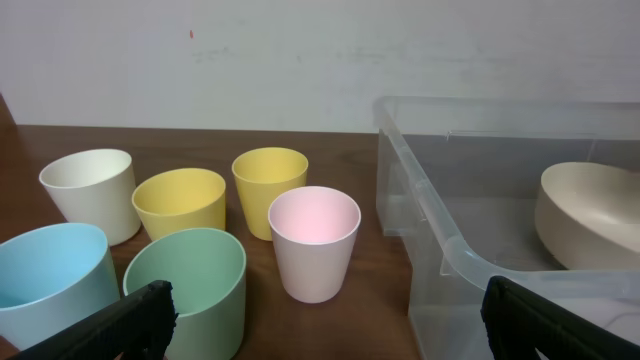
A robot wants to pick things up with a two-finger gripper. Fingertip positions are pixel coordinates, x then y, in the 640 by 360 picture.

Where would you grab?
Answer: [[260, 235], [366, 237]]

